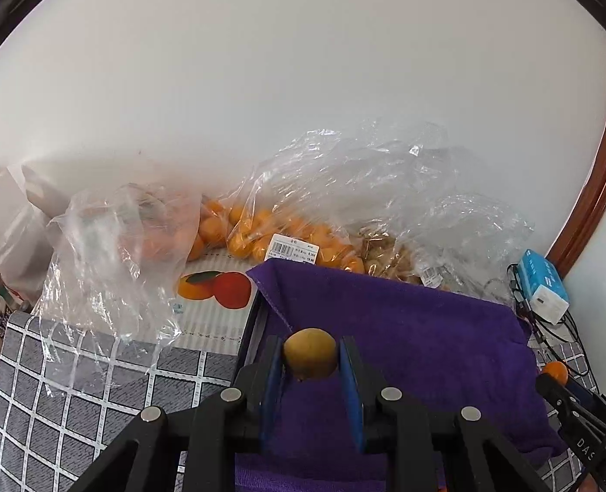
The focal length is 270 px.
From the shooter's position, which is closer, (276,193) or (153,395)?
(153,395)

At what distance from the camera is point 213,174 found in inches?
13.83

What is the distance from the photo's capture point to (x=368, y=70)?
0.28 m

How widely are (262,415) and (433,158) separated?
37.6 centimetres

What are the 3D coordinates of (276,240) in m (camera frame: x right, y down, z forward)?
(-0.030, -0.006, 0.308)

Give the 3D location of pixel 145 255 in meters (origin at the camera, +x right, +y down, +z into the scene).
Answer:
(-0.152, 0.006, 0.227)

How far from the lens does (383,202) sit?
0.34 metres

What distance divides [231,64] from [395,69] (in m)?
0.21

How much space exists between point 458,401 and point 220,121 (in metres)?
0.43

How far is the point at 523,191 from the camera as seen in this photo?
0.37 metres

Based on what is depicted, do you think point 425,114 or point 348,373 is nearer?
point 348,373

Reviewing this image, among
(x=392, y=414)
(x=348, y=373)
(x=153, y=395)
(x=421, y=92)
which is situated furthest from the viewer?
(x=421, y=92)

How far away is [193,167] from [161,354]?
257 millimetres

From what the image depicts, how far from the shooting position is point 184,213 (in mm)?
283

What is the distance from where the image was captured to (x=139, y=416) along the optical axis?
0.06 metres

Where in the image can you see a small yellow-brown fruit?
[310, 351]

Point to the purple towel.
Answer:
(401, 322)

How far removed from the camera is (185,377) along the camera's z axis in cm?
18.5

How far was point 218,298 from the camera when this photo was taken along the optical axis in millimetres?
269
